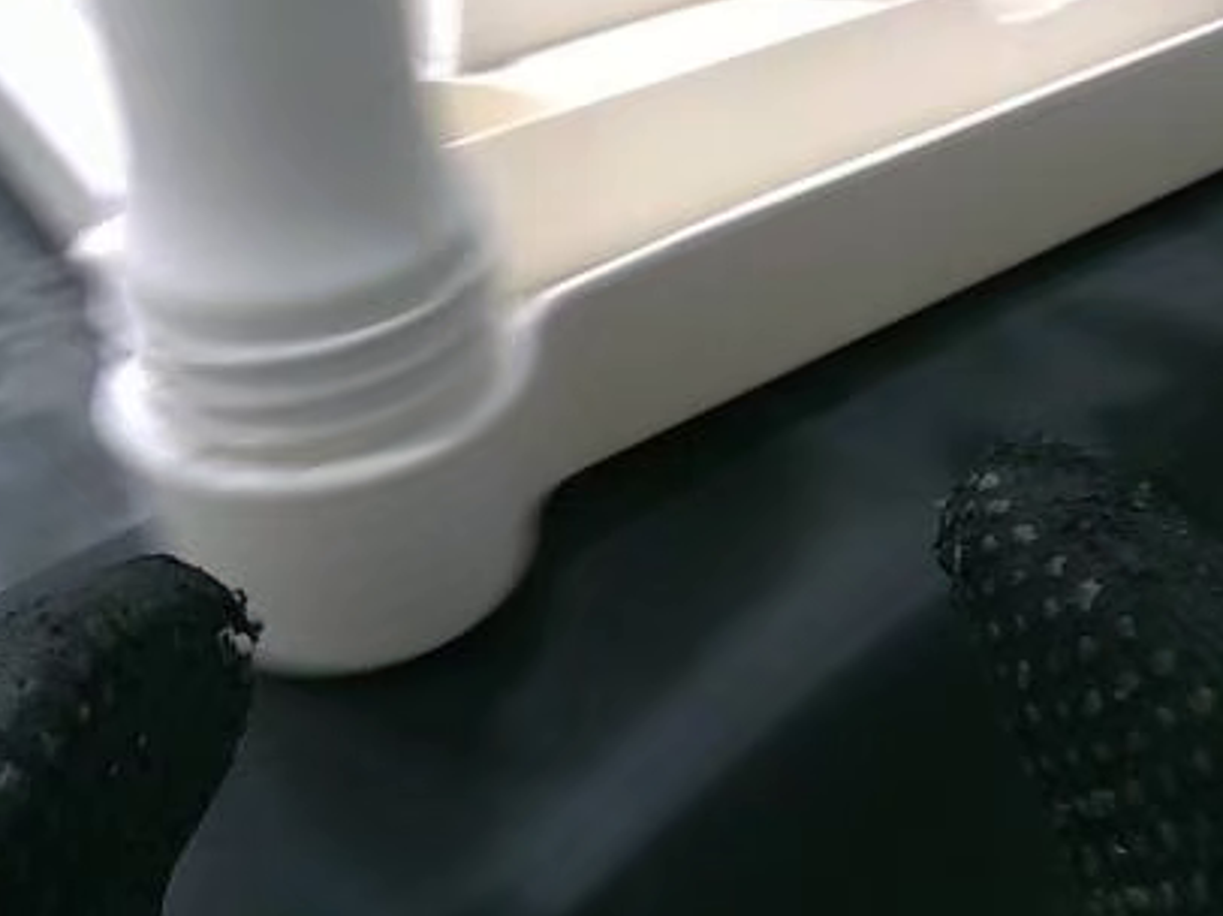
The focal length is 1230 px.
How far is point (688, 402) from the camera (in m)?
0.182
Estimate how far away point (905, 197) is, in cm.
18.4
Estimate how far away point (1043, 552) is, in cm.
8.6
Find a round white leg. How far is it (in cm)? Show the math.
Position in the image: (314, 393)
Opposite edges: (109, 230), (460, 196)
Span in pixels = √((460 − 109)² + (230 − 196)²) = 353 px
Actual span ≈ 3.7 cm
Distance = focal length × actual span / span in pixels = 1230 × 3.7 / 353 = 12.9 cm
